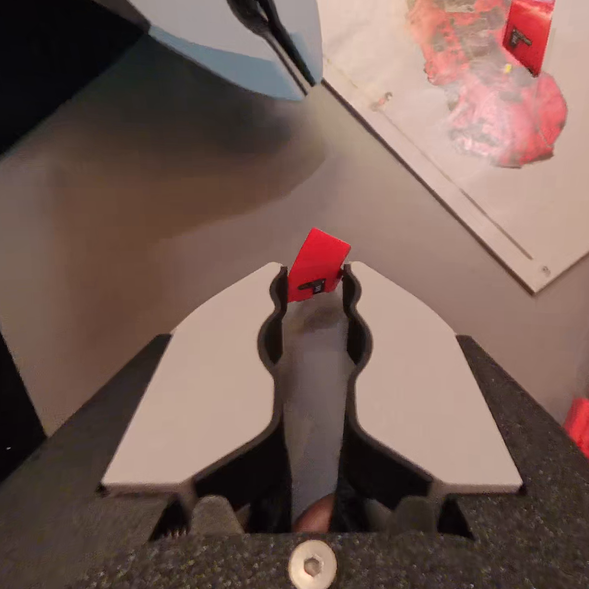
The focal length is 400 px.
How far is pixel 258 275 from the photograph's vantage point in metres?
0.118

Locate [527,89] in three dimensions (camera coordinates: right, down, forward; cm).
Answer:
(9.4, -8.2, 15.2)

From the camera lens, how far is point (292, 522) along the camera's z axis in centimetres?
14.4

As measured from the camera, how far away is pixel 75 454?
0.229ft

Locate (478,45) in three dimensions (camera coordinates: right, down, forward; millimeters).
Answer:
(78, -106, 163)

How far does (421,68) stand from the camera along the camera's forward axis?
0.550ft

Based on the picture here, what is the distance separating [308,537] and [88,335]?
0.163m

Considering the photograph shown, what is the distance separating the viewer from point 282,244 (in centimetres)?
16.9

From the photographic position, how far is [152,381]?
0.083 metres

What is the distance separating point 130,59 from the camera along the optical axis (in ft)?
0.712

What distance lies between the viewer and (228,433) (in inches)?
2.84

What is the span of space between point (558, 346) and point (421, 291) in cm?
5.0

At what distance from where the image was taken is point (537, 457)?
6.5cm

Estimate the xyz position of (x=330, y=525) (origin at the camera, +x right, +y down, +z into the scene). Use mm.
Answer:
(13, 80, 137)
